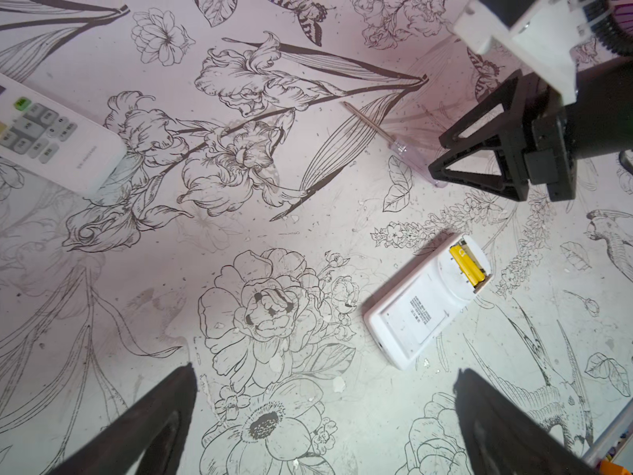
> how much distance between gripper fingers and the yellow batteries at pixel <467, 265>
Round it.
24 centimetres
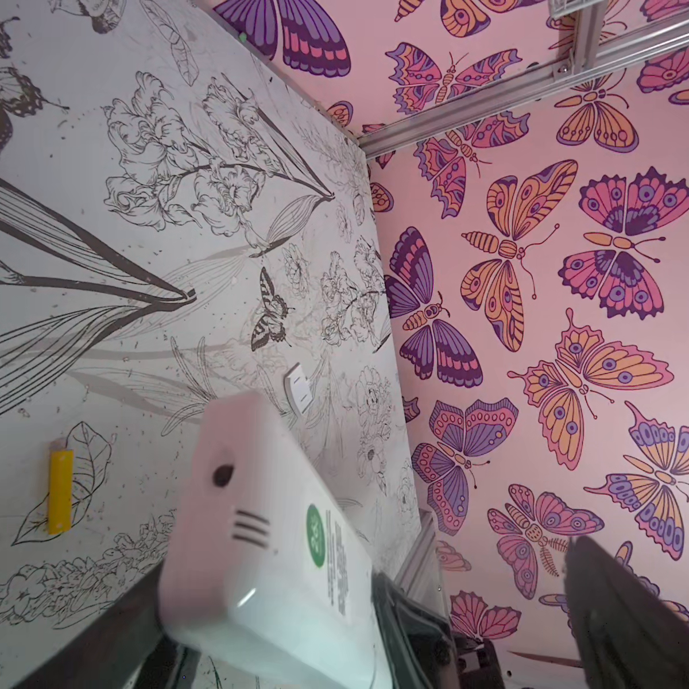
> how much distance between gripper fingers and the small white cover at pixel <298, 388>
Round it.
37 centimetres
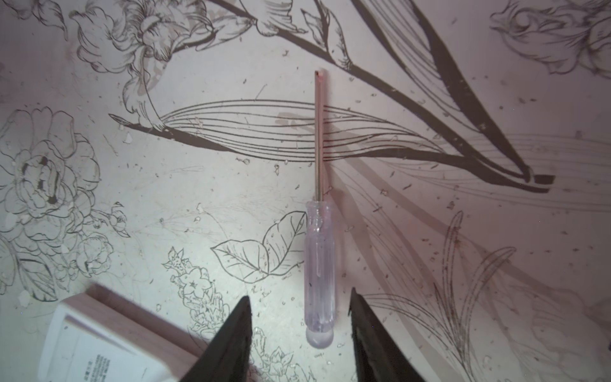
> how much distance between gripper fingers and the screwdriver handle at pixel <319, 264>
Round it.
4 centimetres
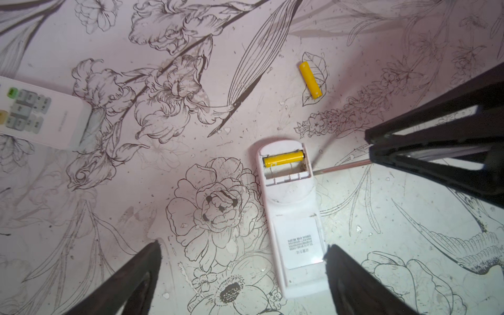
> how much distance between gripper fingers and the white remote control
Round it.
10 centimetres
